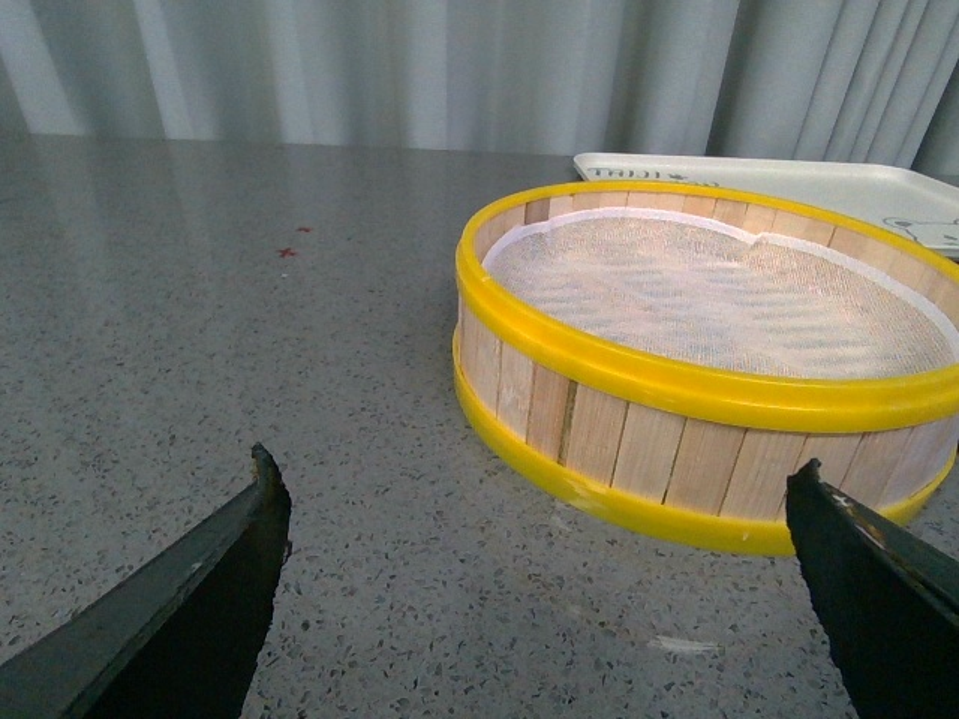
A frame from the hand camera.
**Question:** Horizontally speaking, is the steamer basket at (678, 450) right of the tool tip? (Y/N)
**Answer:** Y.

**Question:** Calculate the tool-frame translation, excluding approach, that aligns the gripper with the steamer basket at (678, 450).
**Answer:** Right 5cm and down 5cm.

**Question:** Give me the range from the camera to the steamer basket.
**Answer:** 19cm.

